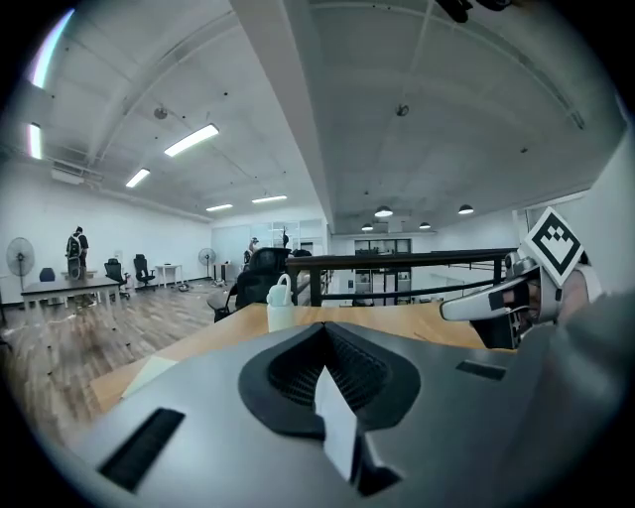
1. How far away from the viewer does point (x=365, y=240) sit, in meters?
5.59m, roughly.
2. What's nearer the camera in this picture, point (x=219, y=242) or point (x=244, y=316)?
Point (x=244, y=316), I think.
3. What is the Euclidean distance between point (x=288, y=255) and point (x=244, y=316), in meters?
0.49m
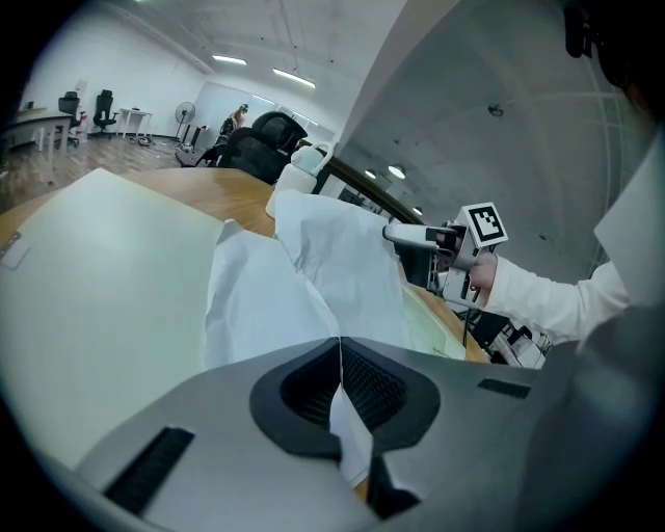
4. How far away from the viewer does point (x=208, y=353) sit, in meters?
0.08m, roughly.
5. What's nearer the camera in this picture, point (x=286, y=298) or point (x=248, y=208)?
Point (x=286, y=298), I think.
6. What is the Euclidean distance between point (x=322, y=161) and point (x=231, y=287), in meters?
0.31m
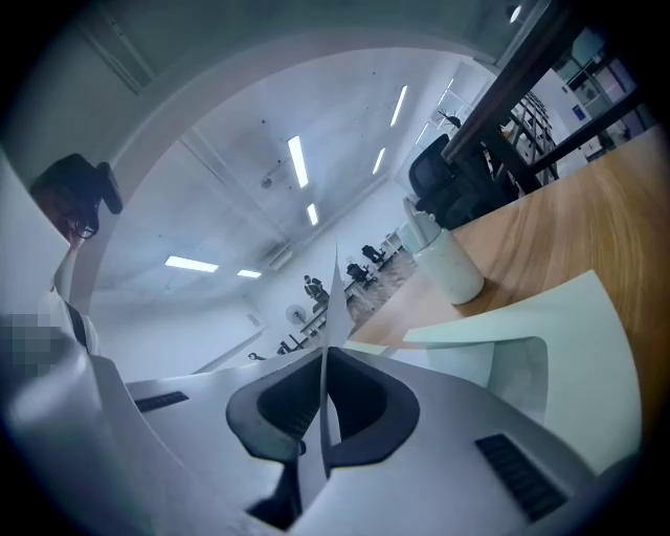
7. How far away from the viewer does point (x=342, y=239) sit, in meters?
5.47m, roughly.
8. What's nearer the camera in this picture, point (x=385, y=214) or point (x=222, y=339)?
Point (x=222, y=339), I think.
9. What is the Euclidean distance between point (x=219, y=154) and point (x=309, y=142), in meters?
1.81m
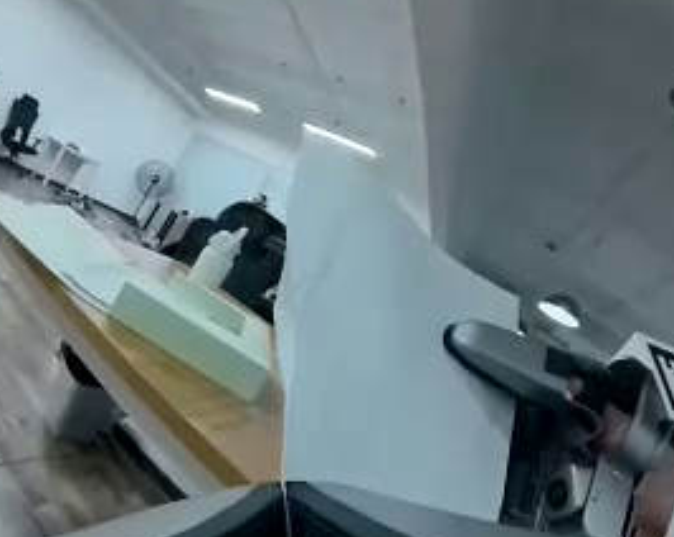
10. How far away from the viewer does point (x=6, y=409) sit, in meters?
0.98m, roughly.
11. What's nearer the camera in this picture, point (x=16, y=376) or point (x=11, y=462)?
Point (x=11, y=462), I think.
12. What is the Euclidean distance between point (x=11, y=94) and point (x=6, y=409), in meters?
4.92m
